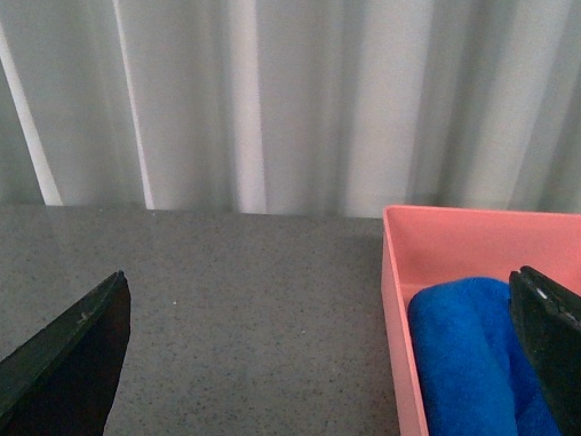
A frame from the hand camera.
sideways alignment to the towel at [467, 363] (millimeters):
right 135
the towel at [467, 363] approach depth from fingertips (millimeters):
145
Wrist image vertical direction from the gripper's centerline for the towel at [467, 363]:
down
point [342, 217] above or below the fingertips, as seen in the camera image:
above
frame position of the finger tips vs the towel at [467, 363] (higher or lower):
higher
